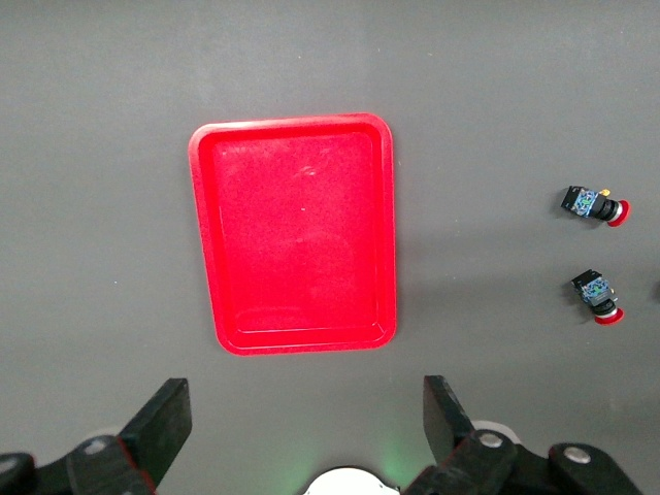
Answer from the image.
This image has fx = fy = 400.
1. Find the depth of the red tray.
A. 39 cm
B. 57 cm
B.
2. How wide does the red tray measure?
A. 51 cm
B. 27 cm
B.
